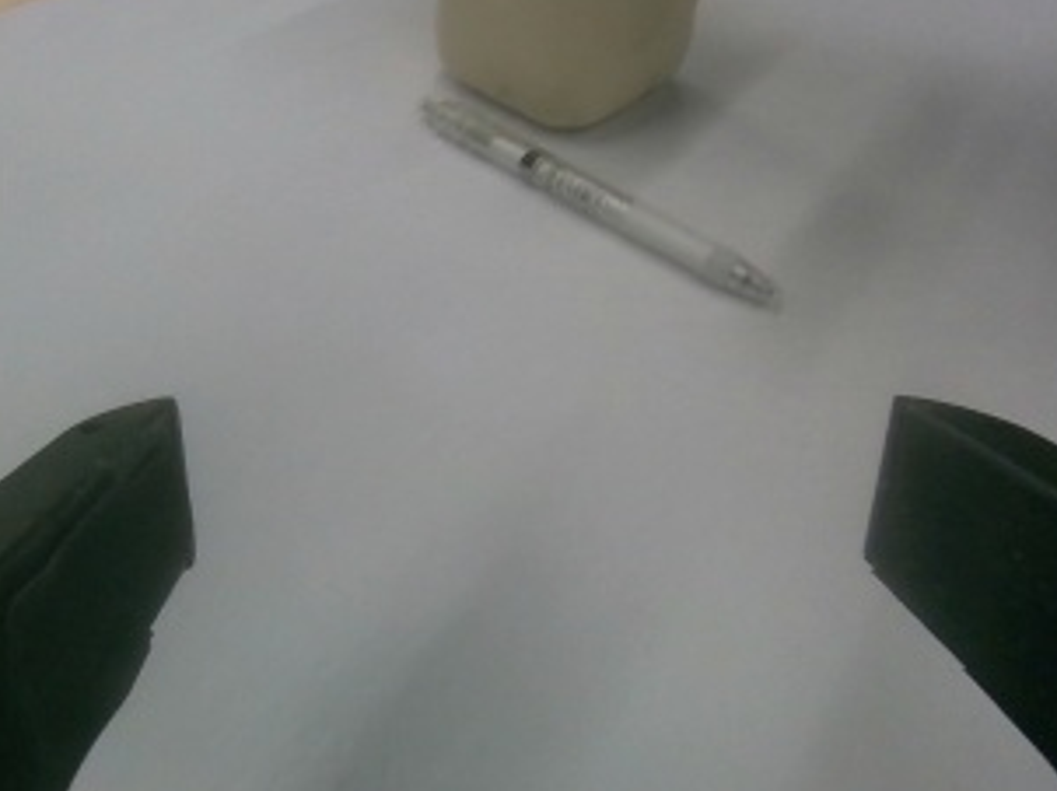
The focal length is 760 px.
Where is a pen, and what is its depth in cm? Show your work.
Location: (453, 120)
Opposite edges: (423, 105), (780, 300)
Span in pixels = √((780 − 423)² + (300 − 105)²) = 407 px
True span ≈ 14.6 cm
Depth = focal length × true span / span in pixels = 760 × 14.6 / 407 = 27.3 cm
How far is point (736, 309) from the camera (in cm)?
23.0
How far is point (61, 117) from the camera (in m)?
0.289
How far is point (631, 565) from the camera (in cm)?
17.8
